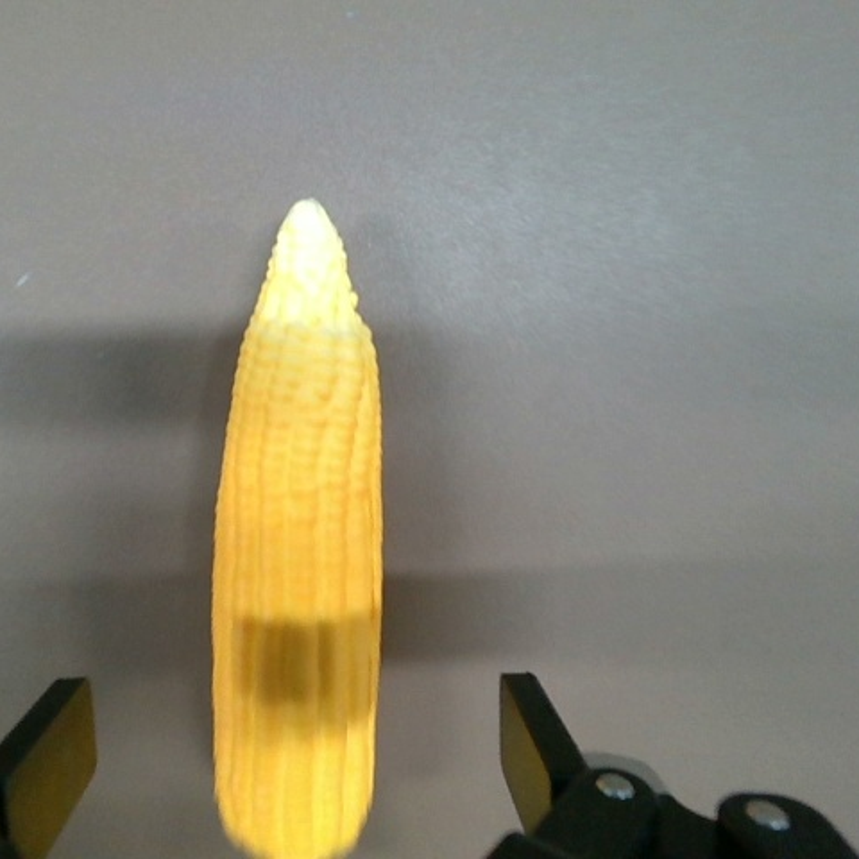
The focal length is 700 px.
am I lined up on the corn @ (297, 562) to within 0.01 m no
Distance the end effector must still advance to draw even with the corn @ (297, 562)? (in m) approx. 0.010 m
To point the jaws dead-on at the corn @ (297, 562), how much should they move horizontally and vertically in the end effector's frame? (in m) left: 0.001 m, up: 0.027 m
